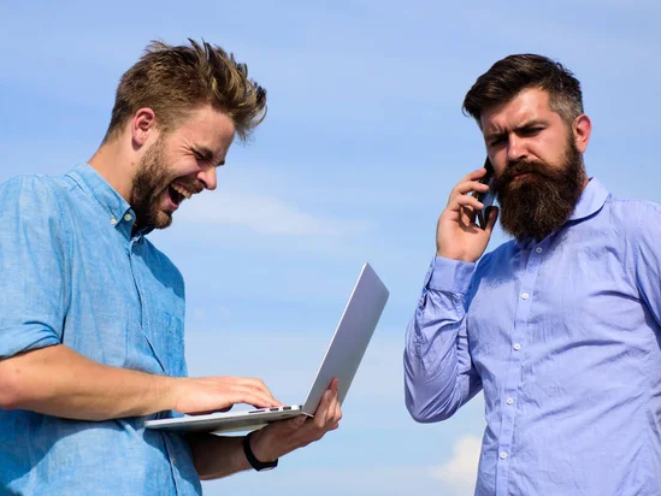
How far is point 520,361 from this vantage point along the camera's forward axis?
400cm

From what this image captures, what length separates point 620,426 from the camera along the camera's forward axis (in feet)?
12.2

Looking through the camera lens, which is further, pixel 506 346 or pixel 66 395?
pixel 506 346

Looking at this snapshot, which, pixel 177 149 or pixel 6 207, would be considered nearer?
pixel 6 207

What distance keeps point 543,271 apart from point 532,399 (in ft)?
2.04

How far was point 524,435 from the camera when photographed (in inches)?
151

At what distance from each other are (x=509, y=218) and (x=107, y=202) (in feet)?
6.30

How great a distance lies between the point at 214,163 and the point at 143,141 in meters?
0.39

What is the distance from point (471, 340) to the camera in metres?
4.36

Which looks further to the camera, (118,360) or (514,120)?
(514,120)

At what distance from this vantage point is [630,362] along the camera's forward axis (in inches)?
150

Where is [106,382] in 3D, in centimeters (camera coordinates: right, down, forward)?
(-82, 49, 329)

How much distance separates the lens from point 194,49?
4.40 m

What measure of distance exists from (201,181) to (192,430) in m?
1.15

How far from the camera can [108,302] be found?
11.6 ft

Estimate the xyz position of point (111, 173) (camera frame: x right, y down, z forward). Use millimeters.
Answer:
(-954, -322, 3890)

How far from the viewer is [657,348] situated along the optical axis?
12.6 feet

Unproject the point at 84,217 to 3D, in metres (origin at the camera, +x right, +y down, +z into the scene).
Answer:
(-1.00, -0.12, 3.63)

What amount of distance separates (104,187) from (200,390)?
0.97 meters

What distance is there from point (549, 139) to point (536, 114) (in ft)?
0.44

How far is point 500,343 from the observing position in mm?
4136
